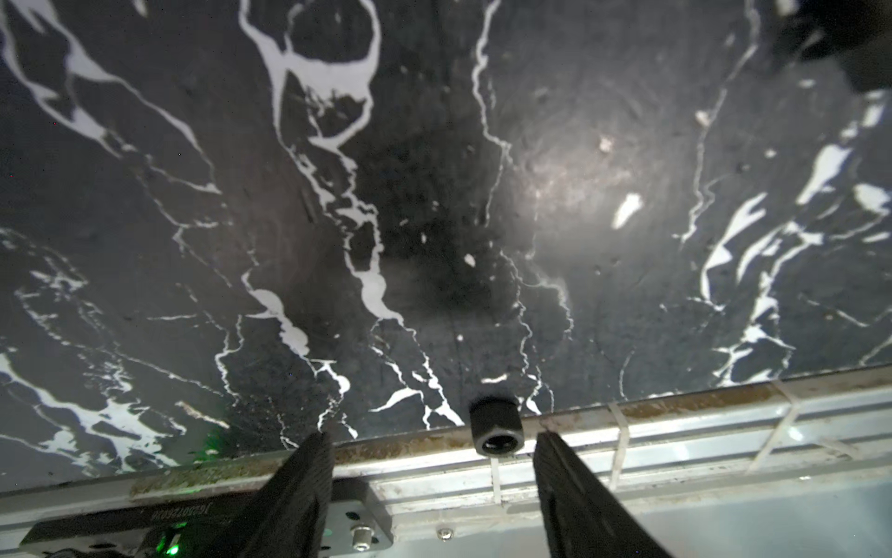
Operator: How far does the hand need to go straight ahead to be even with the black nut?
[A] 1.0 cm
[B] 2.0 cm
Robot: B
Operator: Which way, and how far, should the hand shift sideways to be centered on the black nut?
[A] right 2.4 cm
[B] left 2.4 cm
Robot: A
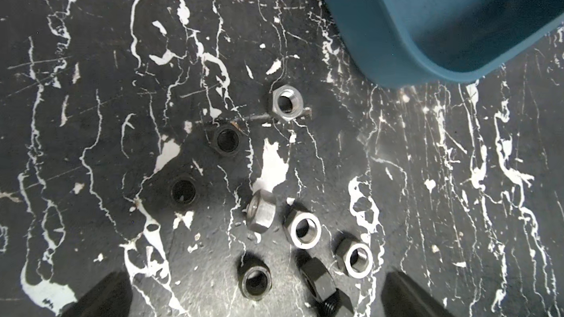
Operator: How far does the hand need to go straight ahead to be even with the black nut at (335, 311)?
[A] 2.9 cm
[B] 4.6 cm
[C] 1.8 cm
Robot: B
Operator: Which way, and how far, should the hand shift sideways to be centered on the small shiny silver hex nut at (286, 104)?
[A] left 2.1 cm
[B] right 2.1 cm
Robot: B
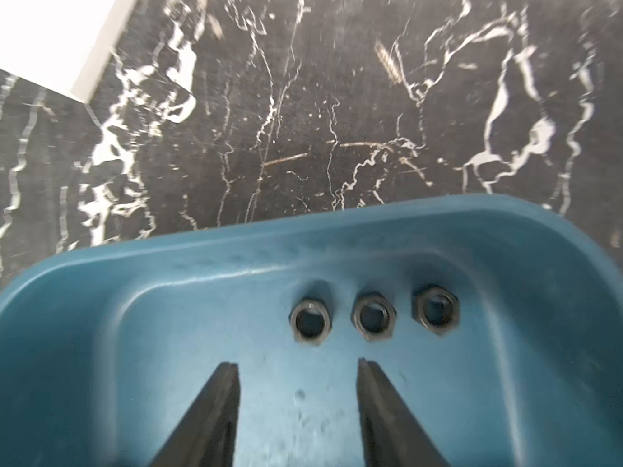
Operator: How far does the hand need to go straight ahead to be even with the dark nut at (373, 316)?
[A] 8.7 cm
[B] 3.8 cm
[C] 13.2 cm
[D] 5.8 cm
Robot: D
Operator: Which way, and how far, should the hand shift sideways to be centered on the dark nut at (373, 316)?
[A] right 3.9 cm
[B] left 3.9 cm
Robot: A
